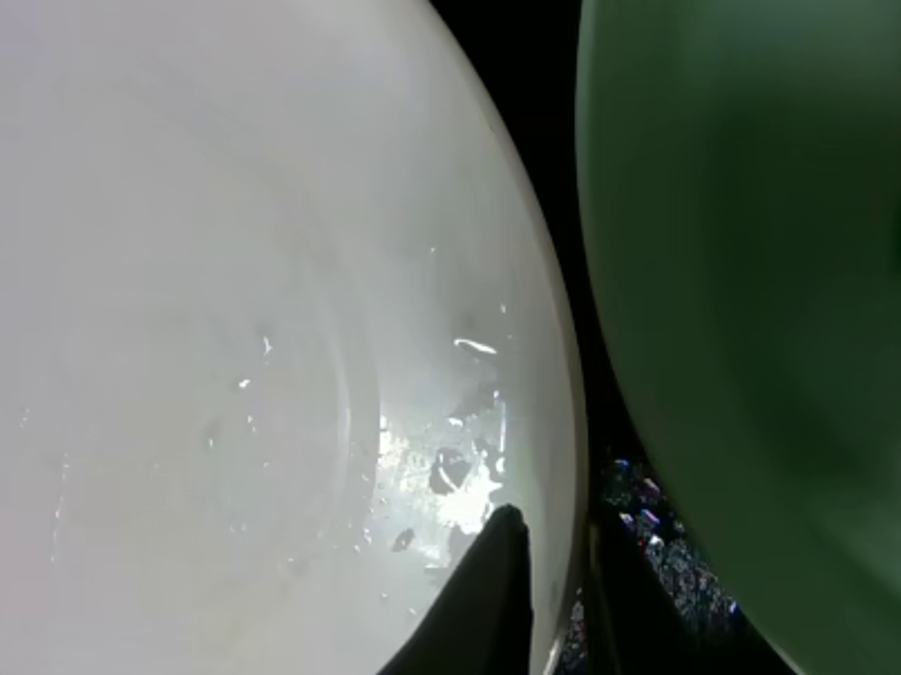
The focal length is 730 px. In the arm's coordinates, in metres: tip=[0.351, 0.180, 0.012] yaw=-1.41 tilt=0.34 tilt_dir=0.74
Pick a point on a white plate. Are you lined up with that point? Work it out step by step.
White plate: pixel (173, 305)
Spot straight below the gripper: (556, 530)
Gap right in the picture ~ -0.061 m
Gap up in the picture ~ 0.031 m
Picture right, in the arm's axes = (cos(yaw), sin(yaw)) = (cos(-1.41), sin(-1.41)) = (0.160, -0.987)
Picture up, in the arm's axes = (-sin(yaw), cos(yaw)) = (0.987, 0.160)
Move = gap right * picture right + gap up * picture up = -0.061 * (0.160, -0.987) + 0.031 * (0.987, 0.160) = (0.021, 0.065) m
Target = tip + move = (0.351, 0.180) + (0.021, 0.065) = (0.372, 0.245) m
Distance to move = sqrt(0.021**2 + 0.065**2) = 0.068 m
Lined up (within 0.02 m)? 0.068 >= 0.02, so no
